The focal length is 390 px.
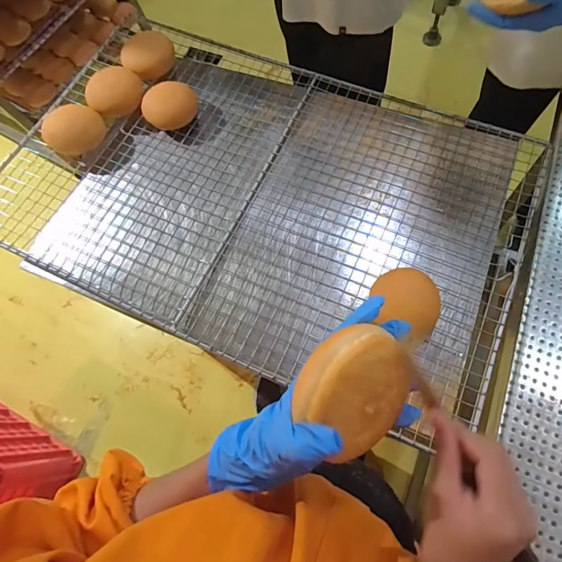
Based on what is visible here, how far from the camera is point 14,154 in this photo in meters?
0.720

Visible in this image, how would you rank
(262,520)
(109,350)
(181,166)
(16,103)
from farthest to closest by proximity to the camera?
(109,350) → (16,103) → (181,166) → (262,520)

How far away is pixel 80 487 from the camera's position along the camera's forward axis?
14.41 inches

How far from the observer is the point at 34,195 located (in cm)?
70.7

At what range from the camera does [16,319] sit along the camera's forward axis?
5.257 feet

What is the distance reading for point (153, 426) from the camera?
1.407 meters

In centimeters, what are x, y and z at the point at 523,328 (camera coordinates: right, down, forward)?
(34.5, 6.4, 52.6)

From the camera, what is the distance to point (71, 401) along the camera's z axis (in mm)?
1466

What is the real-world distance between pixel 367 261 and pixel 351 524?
353 millimetres

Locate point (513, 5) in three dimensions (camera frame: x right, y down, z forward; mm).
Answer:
(293, -347, 435)

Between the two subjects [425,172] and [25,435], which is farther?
[25,435]

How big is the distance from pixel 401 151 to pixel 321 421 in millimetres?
540

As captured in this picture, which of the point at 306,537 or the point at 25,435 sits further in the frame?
the point at 25,435

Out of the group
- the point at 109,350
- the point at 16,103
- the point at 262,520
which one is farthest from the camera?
the point at 109,350

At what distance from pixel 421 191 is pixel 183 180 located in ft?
1.358

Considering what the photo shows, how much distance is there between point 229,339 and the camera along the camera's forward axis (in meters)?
0.585

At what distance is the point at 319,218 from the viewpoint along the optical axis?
2.067 ft

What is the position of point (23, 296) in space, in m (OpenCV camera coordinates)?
(-1.007, 0.049, 1.648)

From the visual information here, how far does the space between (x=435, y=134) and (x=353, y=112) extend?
0.155 meters

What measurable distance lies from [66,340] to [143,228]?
1.125 m

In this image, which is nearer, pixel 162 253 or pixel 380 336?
pixel 380 336

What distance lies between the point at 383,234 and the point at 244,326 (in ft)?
0.857

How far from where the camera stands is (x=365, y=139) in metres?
0.669
